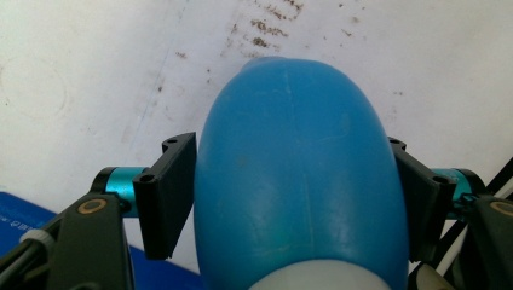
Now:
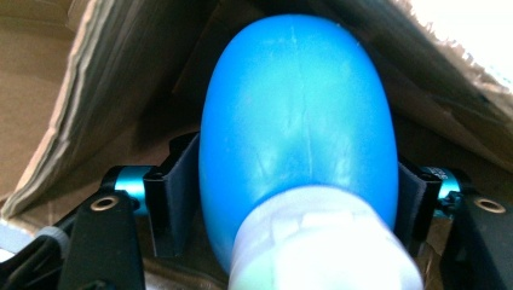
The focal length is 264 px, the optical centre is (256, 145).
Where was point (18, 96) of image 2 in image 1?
out of view
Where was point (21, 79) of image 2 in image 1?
out of view
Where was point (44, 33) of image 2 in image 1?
out of view
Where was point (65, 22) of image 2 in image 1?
out of view
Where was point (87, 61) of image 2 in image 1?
out of view
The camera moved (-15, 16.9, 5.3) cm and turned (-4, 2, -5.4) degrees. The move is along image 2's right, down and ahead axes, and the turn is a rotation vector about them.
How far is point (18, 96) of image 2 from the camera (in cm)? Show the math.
Match in image 1: out of view, so can't triangulate
Estimated depth ≈ 10.7 cm
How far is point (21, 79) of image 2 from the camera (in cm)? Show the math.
Match in image 1: out of view, so can't triangulate
Estimated depth ≈ 11.7 cm
